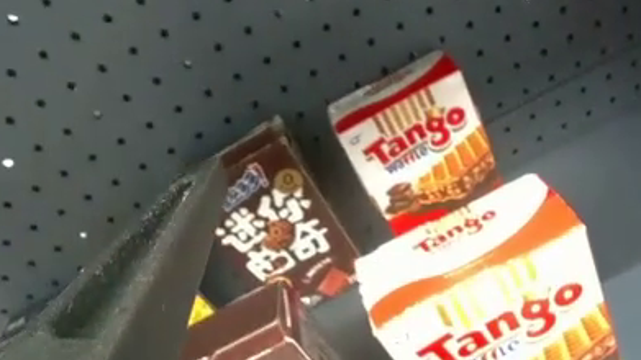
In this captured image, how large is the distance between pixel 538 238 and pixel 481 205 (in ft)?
0.122

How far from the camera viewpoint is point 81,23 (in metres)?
0.372

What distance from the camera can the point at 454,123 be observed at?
0.386 meters

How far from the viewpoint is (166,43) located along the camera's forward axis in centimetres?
38.3

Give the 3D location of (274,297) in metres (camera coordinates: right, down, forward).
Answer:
(-0.020, 0.053, 0.244)

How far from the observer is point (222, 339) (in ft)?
0.787

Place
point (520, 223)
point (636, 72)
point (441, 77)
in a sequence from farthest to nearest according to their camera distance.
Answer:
point (636, 72) > point (441, 77) > point (520, 223)

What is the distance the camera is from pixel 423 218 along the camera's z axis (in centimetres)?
41.9

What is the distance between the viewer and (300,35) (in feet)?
1.289

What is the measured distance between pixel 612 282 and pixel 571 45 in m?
0.198

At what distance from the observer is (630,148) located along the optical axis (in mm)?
419

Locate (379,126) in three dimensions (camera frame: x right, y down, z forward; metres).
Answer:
(0.042, -0.037, 0.376)

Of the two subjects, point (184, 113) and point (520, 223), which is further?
point (184, 113)

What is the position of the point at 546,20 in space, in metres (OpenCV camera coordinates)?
(0.178, -0.126, 0.409)

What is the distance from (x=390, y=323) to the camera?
213 millimetres

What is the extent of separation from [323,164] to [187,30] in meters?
0.141

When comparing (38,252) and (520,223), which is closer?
(520,223)

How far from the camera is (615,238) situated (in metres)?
0.360

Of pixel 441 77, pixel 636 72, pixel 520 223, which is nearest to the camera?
pixel 520 223

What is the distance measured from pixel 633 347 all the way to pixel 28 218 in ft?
1.426

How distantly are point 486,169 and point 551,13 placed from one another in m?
0.132

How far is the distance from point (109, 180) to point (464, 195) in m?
0.271

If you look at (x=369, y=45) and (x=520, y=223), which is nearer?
(x=520, y=223)
